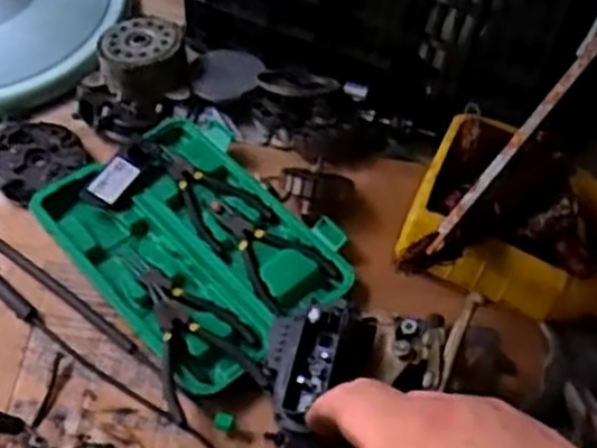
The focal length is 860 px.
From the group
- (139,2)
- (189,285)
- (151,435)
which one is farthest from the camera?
(139,2)

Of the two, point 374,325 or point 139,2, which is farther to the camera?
point 139,2

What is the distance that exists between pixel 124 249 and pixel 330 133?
0.886 feet

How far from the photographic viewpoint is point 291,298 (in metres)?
0.883

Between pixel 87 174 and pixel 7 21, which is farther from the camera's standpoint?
pixel 7 21

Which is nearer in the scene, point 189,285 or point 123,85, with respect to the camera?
point 189,285

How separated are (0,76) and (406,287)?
577mm

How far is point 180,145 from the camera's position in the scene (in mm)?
982

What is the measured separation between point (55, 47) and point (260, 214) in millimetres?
384

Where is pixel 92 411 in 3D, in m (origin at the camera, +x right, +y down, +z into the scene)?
(-0.193, 0.176, 0.805)

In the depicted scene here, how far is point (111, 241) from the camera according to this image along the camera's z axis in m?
0.908

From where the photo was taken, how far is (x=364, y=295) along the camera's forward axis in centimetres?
88.6

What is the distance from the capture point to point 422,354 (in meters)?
0.832

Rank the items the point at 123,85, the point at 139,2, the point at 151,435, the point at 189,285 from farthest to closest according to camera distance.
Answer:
the point at 139,2 → the point at 123,85 → the point at 189,285 → the point at 151,435

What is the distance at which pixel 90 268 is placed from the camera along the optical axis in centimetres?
88.8

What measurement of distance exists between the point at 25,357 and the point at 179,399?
0.553ft

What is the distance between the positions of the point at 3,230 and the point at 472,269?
19.63 inches

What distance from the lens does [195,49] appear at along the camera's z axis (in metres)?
1.110

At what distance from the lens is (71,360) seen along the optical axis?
0.838 m

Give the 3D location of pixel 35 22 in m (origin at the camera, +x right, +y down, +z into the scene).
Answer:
(-0.343, -0.262, 1.118)

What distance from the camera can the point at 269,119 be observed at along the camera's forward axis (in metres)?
1.036

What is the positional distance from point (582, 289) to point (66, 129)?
0.609m

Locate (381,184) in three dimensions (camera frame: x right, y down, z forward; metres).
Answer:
(0.096, -0.046, 0.992)
